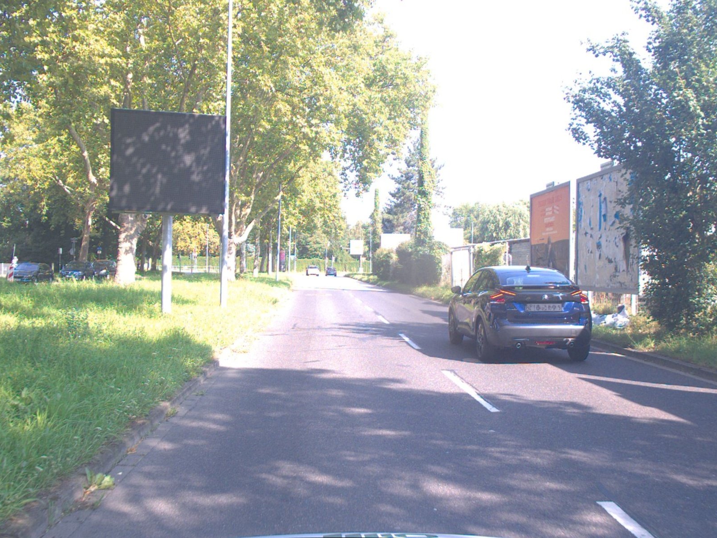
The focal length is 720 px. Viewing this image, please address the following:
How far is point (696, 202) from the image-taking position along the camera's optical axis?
39.6ft

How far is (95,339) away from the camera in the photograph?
9.88 m

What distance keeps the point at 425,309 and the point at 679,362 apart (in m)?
14.2

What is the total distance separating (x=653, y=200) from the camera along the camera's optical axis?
13.7 m

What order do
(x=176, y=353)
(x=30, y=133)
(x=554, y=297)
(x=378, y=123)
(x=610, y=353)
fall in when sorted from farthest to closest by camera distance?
(x=30, y=133) → (x=378, y=123) → (x=610, y=353) → (x=554, y=297) → (x=176, y=353)

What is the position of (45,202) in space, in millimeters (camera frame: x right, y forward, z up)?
(-30250, 69293, 6144)

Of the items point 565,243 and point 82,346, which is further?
point 565,243

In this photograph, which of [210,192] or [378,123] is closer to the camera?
[210,192]

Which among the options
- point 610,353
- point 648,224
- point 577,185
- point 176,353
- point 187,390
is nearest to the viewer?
point 187,390

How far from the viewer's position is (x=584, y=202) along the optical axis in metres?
18.6

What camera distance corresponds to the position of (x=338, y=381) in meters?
9.40

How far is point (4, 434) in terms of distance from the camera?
4759mm

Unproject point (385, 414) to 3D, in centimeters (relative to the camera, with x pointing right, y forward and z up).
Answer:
(27, 732, -139)

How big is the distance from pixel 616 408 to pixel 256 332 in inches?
376

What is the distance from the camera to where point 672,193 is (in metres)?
13.2

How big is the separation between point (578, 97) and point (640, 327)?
4463 mm

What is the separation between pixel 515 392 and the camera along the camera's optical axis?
8.66m

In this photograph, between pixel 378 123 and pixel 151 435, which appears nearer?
pixel 151 435

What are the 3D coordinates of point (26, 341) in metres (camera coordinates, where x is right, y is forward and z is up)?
(-3.86, 8.34, -0.80)

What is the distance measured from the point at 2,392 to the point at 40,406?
0.76 meters

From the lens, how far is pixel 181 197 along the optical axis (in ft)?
52.1

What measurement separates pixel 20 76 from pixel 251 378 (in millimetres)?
9306

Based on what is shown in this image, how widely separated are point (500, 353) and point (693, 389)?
3.05m
